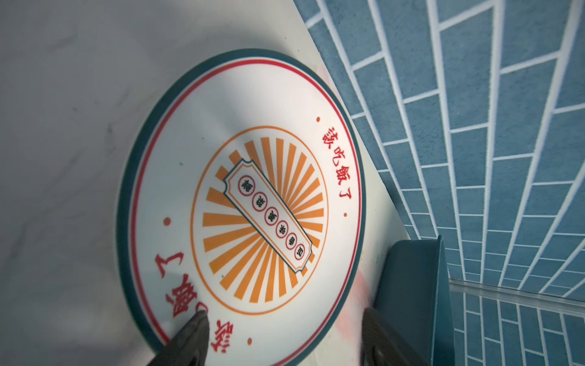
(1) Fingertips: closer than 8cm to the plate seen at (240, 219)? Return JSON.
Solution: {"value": true}
